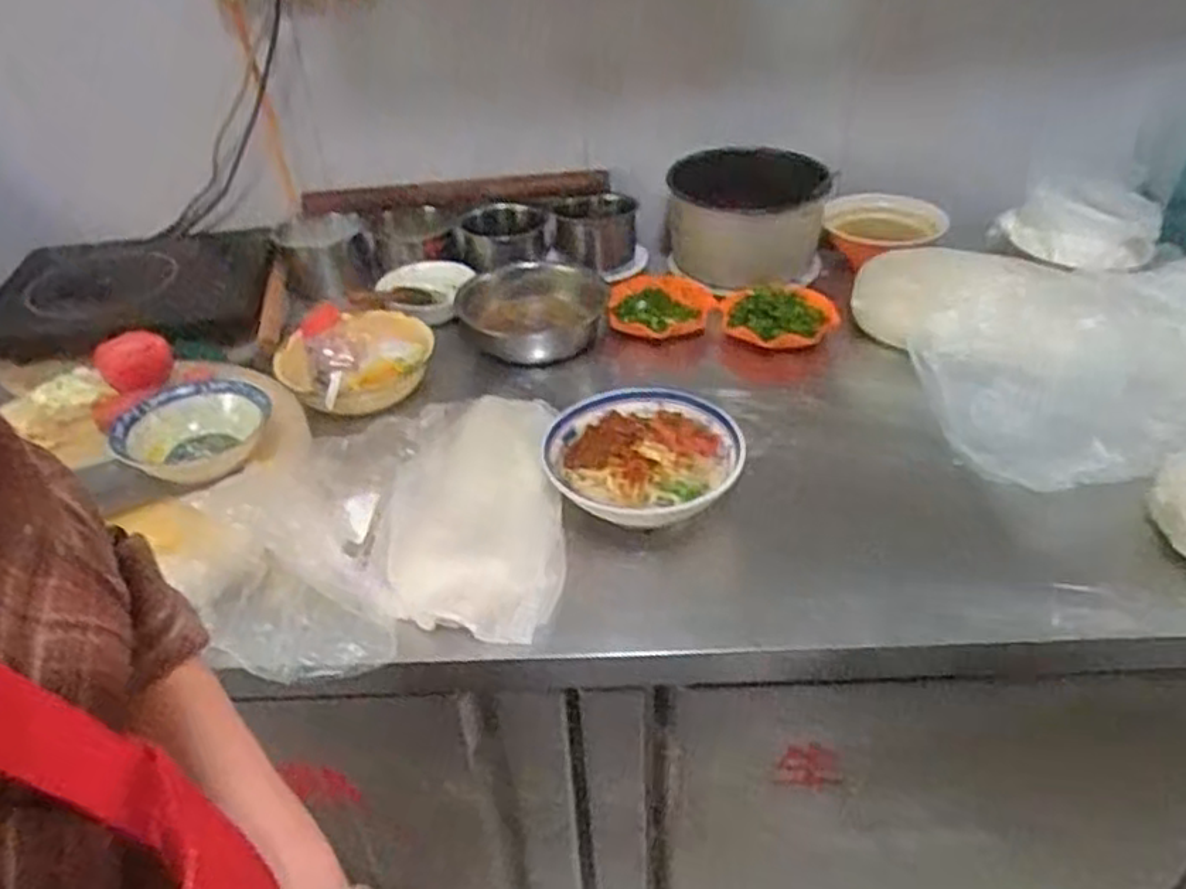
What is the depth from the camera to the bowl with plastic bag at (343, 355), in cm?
110.1
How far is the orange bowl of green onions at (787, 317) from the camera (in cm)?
121.0
